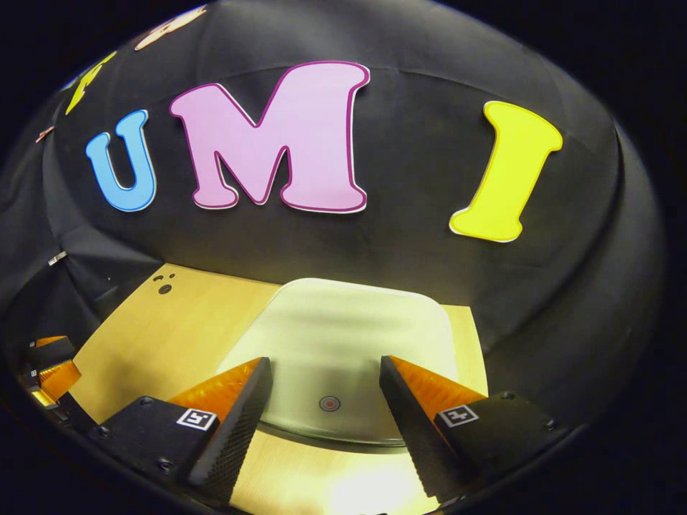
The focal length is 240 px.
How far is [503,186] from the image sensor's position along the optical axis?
309 millimetres

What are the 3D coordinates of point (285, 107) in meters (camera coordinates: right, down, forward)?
(-0.077, -0.252, 0.265)

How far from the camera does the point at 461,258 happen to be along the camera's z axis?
44.7 centimetres

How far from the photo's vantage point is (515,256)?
0.418 metres

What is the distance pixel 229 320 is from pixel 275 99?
55.3 centimetres

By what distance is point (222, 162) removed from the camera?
33.8 cm

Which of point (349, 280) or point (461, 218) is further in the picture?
point (349, 280)

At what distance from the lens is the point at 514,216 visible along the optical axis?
13.65 inches

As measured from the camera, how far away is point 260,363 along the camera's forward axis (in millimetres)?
131

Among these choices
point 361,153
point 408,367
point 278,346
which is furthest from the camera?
point 361,153

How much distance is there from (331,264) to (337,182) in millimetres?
224

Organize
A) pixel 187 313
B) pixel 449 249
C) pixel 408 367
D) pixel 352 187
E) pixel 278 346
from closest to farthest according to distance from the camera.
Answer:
pixel 408 367 < pixel 278 346 < pixel 352 187 < pixel 449 249 < pixel 187 313

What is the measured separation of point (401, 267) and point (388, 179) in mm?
227

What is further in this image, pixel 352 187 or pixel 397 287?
pixel 397 287

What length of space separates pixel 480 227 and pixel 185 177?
0.585m

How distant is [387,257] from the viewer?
1.555 feet

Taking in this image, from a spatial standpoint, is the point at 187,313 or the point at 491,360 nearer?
the point at 187,313

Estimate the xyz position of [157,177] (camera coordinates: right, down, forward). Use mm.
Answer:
(-397, -208, 353)

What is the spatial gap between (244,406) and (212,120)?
431mm

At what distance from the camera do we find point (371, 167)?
33.1 centimetres

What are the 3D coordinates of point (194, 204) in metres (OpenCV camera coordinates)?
(-0.318, -0.135, 0.412)

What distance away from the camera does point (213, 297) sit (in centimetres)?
57.5

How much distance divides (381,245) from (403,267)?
85mm
